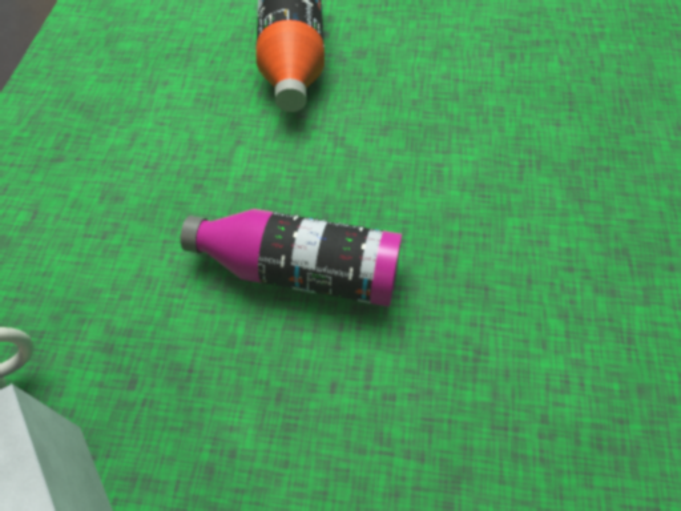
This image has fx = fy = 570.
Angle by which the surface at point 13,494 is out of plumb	90 degrees
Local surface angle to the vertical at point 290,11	84 degrees
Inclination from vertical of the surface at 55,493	1 degree
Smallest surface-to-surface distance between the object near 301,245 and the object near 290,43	130 millimeters
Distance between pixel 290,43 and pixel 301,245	226 millimeters
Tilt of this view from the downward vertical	31 degrees
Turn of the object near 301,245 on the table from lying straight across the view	12 degrees
